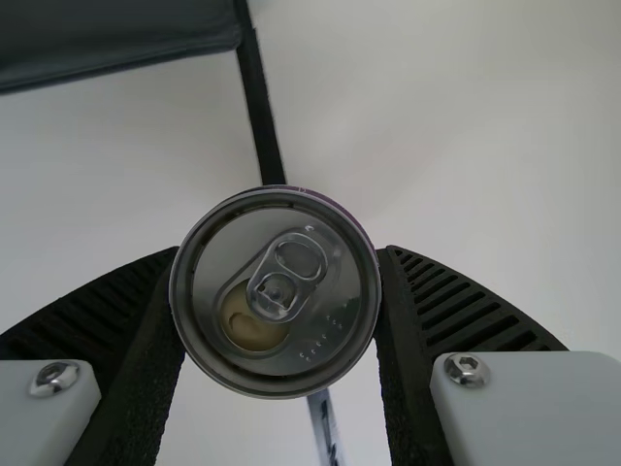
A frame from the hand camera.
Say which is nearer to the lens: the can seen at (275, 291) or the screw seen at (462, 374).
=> The screw.
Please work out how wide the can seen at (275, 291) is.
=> 53 mm.
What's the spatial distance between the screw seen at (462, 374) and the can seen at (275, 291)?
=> 47 mm.
